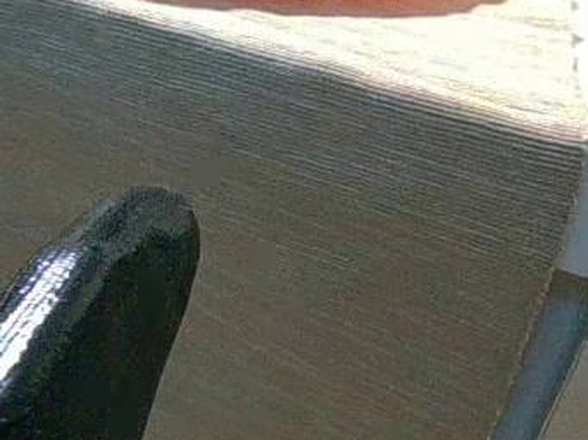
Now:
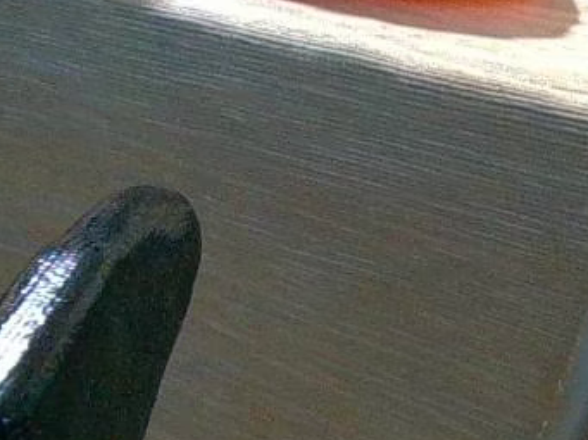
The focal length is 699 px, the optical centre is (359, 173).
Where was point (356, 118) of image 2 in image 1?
[330, 127]
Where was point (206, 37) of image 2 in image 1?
[197, 49]
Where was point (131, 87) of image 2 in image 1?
[131, 90]
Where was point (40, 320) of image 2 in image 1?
on the gripper
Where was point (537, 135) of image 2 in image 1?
[491, 149]
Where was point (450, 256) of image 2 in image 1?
[414, 255]
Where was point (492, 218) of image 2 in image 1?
[450, 223]
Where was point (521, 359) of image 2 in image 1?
[477, 353]
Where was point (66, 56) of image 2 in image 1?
[73, 60]
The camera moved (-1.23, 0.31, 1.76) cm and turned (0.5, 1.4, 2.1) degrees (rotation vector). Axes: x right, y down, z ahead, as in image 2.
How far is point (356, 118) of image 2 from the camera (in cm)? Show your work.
Match in image 1: (330, 127)
Lens distortion: small
Corrected for the turn = (330, 127) rotated by (-0.5, -1.4, -2.1) degrees = (311, 134)
Shift in x = 311 - 356 = -45 px
Pixels from centre = 311 - 359 = -48 px
Depth = (focal length * move right - pixels from centre * move ahead) / shift = (699 * (-1.23) - (-48) * 1.76) / (-45) = (-859.77 - (-84.48)) / (-45) = -775.29 / (-45) = 17.2 cm
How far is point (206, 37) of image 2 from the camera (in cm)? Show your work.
Match in image 1: (197, 49)
Lens distortion: small
Corrected for the turn = (197, 49) rotated by (-0.5, -1.4, -2.1) degrees = (175, 61)
Shift in x = 175 - 206 = -31 px
Pixels from centre = 175 - 359 = -184 px
Depth = (focal length * move right - pixels from centre * move ahead) / shift = (699 * (-1.23) - (-184) * 1.76) / (-31) = (-859.77 - (-323.84)) / (-31) = -535.93 / (-31) = 17.3 cm
